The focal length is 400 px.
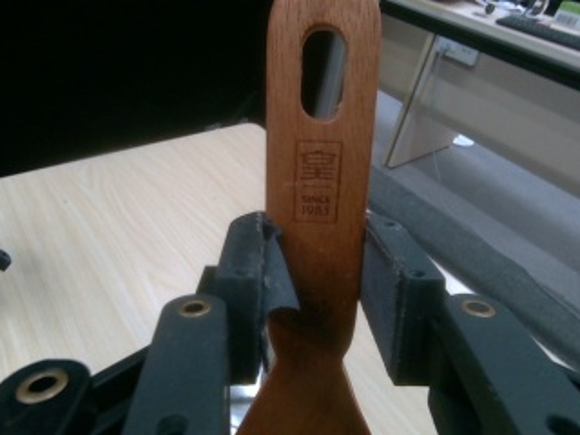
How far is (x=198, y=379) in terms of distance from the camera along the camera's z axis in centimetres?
5.3

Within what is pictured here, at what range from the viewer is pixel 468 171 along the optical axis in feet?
7.718

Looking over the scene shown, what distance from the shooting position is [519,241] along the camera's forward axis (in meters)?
1.920

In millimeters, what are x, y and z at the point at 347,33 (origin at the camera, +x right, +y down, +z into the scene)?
(12, -41, 87)

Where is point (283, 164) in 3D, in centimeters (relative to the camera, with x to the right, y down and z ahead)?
(-0.2, -1.3, 9.3)

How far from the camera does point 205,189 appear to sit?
2.067ft

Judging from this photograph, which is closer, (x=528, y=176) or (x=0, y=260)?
(x=0, y=260)

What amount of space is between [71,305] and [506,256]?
6.102 ft

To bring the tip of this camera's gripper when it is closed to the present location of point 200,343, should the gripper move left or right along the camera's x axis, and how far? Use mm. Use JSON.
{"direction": "left", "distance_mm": 18}

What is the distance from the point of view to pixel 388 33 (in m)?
1.890

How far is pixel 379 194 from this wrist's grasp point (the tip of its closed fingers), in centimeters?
197.7

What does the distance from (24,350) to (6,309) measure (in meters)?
0.062

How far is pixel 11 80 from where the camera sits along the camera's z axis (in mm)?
871

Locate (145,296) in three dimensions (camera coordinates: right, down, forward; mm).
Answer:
(-171, 94, 460)

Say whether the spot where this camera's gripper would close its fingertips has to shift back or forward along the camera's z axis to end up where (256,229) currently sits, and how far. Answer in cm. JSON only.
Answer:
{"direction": "back", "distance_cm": 1.9}

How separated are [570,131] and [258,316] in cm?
181.4

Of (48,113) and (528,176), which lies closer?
(48,113)

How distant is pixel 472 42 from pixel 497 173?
4.755 feet

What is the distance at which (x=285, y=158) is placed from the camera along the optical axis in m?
0.093

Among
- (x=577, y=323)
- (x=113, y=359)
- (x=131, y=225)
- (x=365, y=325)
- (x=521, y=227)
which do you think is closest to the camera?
(x=113, y=359)

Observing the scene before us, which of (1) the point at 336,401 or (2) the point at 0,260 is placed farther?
(2) the point at 0,260

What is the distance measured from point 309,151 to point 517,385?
60mm

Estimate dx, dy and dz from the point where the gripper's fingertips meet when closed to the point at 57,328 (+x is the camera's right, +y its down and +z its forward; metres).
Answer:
(-0.255, 0.114, 0.299)

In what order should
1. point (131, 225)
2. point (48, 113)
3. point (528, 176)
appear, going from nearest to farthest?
1. point (131, 225)
2. point (48, 113)
3. point (528, 176)

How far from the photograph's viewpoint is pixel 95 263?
0.485 m

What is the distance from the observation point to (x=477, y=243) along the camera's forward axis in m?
1.860

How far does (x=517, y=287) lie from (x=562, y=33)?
1.036 meters
